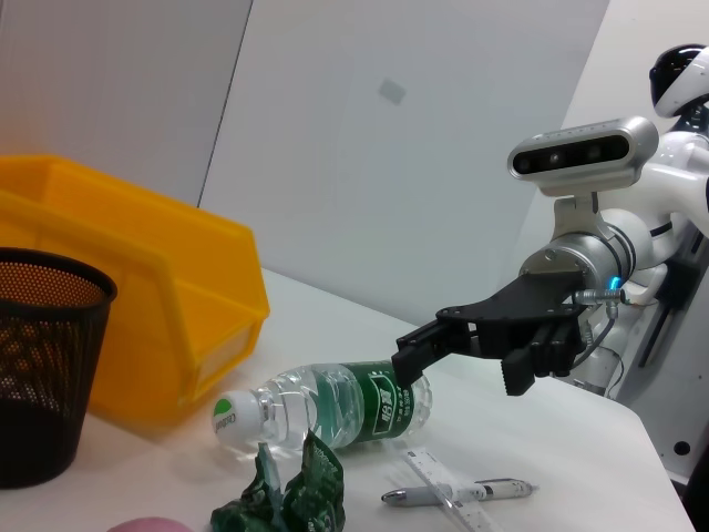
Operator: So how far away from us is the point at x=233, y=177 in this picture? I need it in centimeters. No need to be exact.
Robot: 88
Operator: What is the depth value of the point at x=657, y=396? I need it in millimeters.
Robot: 2163
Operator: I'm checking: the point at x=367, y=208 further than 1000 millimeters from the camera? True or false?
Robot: False.
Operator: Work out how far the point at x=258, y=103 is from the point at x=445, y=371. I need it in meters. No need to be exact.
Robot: 0.41
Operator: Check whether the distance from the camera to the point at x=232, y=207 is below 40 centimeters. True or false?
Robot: False.
